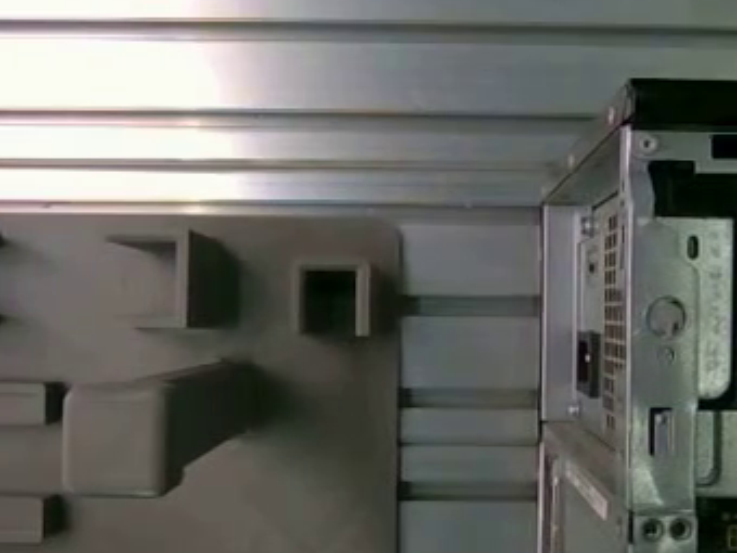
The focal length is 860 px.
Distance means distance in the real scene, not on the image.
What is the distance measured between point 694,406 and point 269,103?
0.806 feet

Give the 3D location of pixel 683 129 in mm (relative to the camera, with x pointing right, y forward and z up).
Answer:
(76, 201, 35)

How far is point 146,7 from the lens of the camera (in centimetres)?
38.9

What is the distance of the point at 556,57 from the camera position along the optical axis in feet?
1.224

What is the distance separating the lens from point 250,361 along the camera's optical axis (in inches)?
14.60

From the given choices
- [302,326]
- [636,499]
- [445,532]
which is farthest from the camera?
[445,532]

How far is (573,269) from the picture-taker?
0.355 metres

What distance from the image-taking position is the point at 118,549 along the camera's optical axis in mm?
372

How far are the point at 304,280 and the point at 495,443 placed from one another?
11.1 centimetres

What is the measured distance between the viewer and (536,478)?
14.39 inches

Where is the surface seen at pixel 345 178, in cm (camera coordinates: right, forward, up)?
(-0.9, 37.8, 4.3)

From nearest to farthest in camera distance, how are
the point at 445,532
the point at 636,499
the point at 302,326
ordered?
the point at 636,499 < the point at 302,326 < the point at 445,532

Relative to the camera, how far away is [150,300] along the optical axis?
1.231 ft

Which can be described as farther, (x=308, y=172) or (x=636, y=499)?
(x=308, y=172)

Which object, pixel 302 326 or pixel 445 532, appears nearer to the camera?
pixel 302 326

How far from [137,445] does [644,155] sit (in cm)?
14.9

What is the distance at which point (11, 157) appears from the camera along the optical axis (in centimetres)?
39.1

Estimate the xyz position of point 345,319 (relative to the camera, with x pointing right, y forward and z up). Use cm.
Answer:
(-0.9, 36.0, -1.8)

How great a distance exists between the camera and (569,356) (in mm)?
354

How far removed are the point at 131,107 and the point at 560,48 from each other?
19.0 cm

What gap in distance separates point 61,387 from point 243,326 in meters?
0.082

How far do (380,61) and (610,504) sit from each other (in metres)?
0.231

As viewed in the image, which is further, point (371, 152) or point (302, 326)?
point (371, 152)
